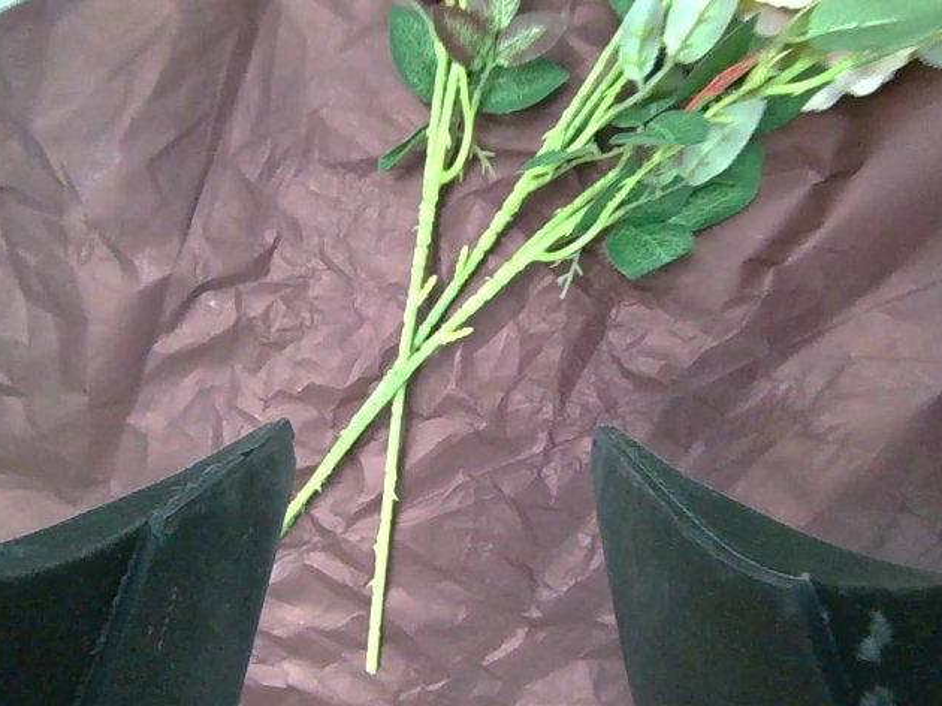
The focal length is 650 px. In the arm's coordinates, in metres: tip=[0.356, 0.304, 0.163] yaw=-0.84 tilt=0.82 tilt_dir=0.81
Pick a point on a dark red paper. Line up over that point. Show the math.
Dark red paper: at (41, 298)
Where the gripper would land: (477, 382)
Offset right in the image ≈ -0.195 m
Offset up in the image ≈ 0.038 m
Image right, in the arm's axes = (cos(yaw), sin(yaw)) = (cos(-0.84), sin(-0.84)) = (0.667, -0.745)
Image up, in the arm's axes = (-sin(yaw), cos(yaw)) = (0.745, 0.667)
Move = offset right × image right + offset up × image up = -0.195 × (0.667, -0.745) + 0.038 × (0.745, 0.667) = (-0.102, 0.171) m
New position = tip + move = (0.356, 0.304) + (-0.102, 0.171) = (0.254, 0.475) m
Length of the move = √((-0.102)² + 0.171²) = 0.199 m
Lined up before moving (within 0.02 m)? 0.199 ≥ 0.02, so no
